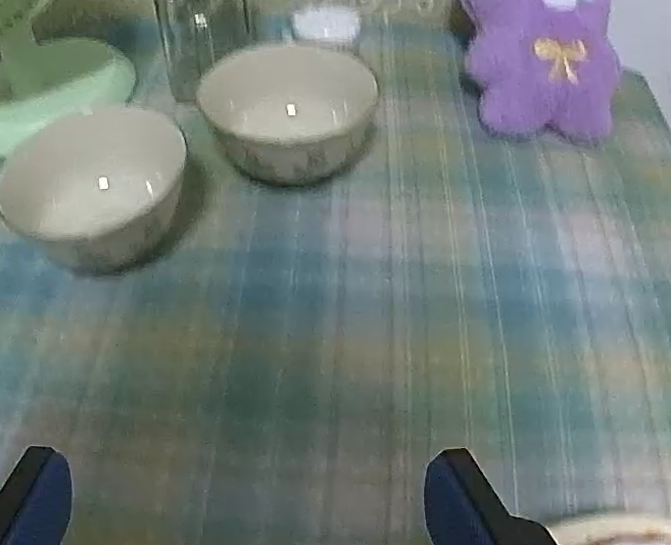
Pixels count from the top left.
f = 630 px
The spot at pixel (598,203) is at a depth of 45.8 cm.
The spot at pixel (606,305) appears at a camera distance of 39.6 cm.
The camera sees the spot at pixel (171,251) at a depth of 41.3 cm.
